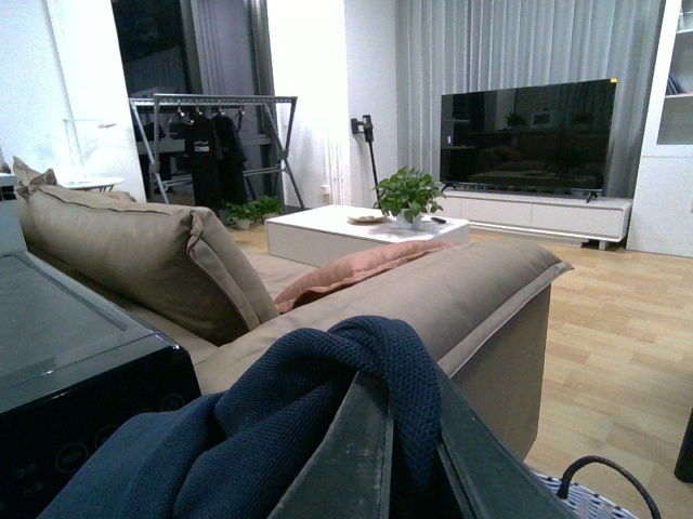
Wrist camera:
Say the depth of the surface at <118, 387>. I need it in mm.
322 millimetres
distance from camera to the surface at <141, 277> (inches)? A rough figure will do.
30 inches
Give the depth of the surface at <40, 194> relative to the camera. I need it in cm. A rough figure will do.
112 centimetres
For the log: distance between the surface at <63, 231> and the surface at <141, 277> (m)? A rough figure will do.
0.34 metres
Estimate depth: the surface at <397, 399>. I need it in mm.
73 millimetres
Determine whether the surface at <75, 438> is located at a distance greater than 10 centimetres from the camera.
Yes
